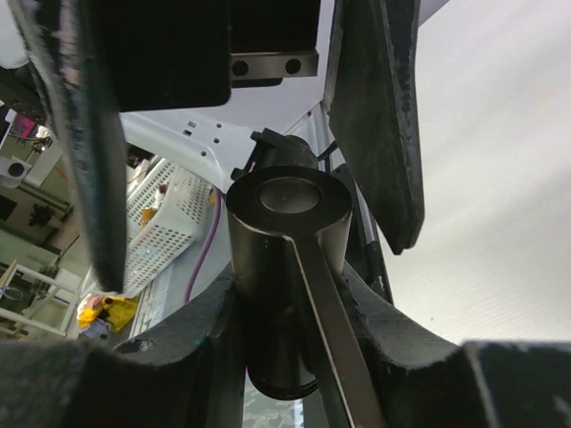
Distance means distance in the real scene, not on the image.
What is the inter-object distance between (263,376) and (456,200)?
340 mm

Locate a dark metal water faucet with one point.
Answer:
(282, 234)

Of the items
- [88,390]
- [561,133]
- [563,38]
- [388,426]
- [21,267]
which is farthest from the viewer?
[21,267]

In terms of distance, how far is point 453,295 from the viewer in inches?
14.03

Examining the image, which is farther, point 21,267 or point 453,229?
point 21,267

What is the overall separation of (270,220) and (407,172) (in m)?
0.036

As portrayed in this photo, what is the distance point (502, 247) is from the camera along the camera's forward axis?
344 mm

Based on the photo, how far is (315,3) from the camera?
15.5 cm

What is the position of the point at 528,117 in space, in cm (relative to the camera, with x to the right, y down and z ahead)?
(22.5, -8.9, 38.9)

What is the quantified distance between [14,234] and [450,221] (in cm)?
544.7

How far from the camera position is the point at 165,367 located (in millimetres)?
48

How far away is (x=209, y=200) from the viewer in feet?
2.886

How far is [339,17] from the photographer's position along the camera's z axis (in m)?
0.126

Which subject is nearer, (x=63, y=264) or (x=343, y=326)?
(x=343, y=326)

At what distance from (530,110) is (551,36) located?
0.302ft

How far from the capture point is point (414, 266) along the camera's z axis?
15.85 inches

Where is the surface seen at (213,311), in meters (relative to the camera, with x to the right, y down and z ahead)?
(-0.016, 0.021, 0.094)

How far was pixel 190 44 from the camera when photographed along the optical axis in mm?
136
